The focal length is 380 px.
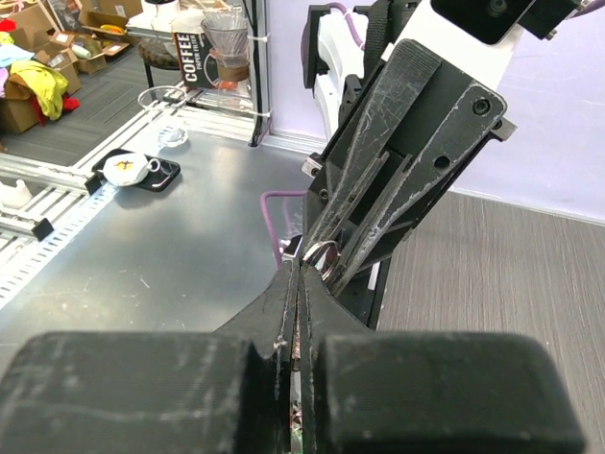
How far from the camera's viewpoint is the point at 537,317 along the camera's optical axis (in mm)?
507

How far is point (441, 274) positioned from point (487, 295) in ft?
0.22

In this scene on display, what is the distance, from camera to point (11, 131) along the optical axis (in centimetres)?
216.5

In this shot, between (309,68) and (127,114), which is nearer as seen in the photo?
(309,68)

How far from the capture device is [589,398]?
1.412 ft

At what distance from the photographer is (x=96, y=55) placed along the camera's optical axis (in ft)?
9.23

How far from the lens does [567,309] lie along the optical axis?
51.7 centimetres

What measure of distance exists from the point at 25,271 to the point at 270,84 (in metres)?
0.51

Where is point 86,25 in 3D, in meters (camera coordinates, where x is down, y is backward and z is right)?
(-1.634, -3.026, -1.747)

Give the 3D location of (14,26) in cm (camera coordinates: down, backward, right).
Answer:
(-126.9, -237.2, -181.9)

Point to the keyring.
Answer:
[323, 254]

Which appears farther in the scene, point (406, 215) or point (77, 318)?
point (77, 318)

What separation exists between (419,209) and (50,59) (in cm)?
293.9

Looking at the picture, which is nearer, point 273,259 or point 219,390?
point 219,390

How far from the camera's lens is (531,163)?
674 mm

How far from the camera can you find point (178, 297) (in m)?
0.51

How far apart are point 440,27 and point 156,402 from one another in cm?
21.0

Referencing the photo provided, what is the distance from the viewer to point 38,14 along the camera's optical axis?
2680mm
